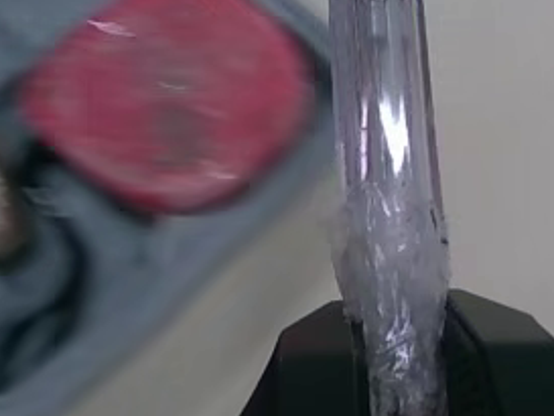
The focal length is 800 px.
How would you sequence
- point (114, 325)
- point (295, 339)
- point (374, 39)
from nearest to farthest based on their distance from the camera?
point (295, 339)
point (374, 39)
point (114, 325)

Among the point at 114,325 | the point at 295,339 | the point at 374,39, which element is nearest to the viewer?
the point at 295,339

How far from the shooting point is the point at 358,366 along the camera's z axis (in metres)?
0.072

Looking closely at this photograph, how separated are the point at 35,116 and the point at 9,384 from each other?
6.5 cm

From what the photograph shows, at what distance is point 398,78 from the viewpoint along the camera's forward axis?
0.336 feet

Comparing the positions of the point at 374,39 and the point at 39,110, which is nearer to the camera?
the point at 374,39

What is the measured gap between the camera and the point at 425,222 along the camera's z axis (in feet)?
0.308

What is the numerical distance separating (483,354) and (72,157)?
0.138 meters

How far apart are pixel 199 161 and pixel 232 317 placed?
0.038 m

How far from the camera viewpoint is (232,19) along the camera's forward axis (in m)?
0.207

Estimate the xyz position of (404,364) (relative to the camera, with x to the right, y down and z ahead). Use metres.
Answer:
(0.014, 0.017, 0.085)

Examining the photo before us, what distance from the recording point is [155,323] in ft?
0.592

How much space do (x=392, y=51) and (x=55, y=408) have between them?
0.109 metres

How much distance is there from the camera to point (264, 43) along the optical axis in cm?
20.4

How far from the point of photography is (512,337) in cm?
7.5

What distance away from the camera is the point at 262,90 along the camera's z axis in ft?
0.652

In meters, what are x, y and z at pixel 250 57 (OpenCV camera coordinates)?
(-0.007, -0.037, 0.202)

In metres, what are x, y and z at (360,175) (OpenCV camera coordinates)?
(0.010, -0.004, 0.096)

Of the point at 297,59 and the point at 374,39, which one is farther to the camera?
the point at 297,59

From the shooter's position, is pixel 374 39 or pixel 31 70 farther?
pixel 31 70

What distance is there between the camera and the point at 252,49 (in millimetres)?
203

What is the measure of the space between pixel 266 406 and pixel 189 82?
0.139 metres

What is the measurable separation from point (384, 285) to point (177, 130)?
115 mm
